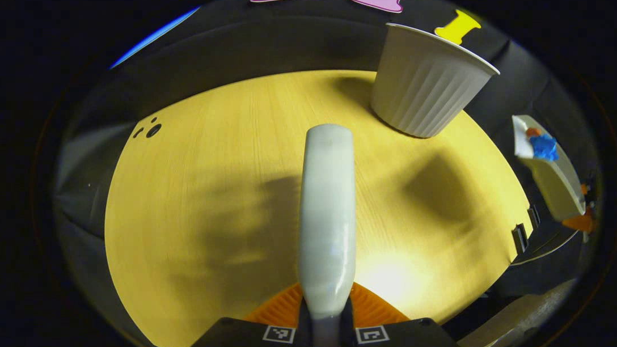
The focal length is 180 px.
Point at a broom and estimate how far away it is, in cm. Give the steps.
Pixel: (326, 219)
Opposite edges: (298, 261), (355, 262)
Apparent size = sqrt((355 - 298)^2 + (262 - 261)^2) = 57 px
True size ≈ 3.1 cm
Depth = focal length * true size / apparent size = 180 * 3.1 / 57 = 9.8 cm
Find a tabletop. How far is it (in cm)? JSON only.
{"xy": [199, 190], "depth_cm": 18.2}
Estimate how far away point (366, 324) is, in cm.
7.2
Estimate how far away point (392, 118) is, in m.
0.232
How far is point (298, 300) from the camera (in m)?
0.096
